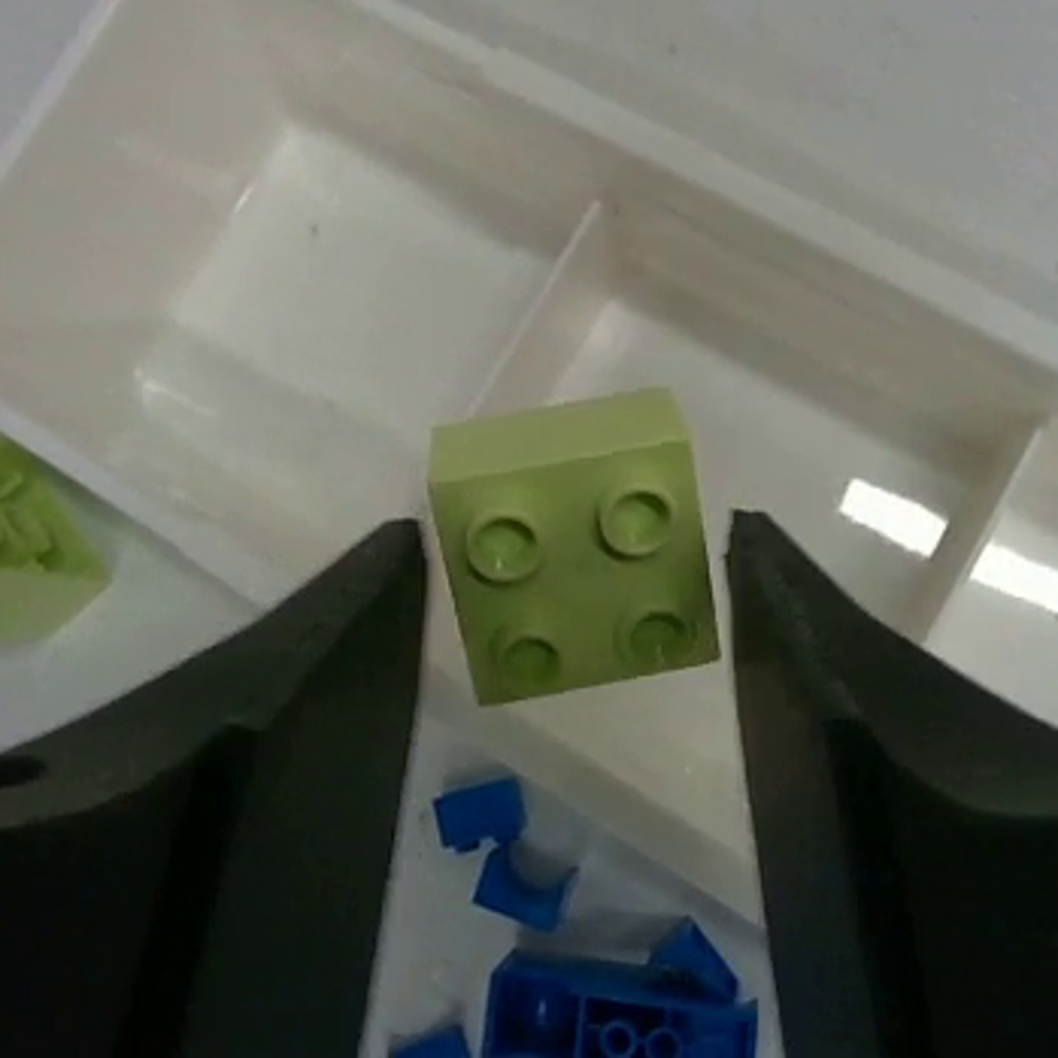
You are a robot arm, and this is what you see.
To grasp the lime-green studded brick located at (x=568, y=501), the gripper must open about 3 cm.
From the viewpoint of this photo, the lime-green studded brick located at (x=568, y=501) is 14 cm away.
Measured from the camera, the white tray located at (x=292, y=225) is 27 cm away.
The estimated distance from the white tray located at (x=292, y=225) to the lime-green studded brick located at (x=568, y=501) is 15 cm.
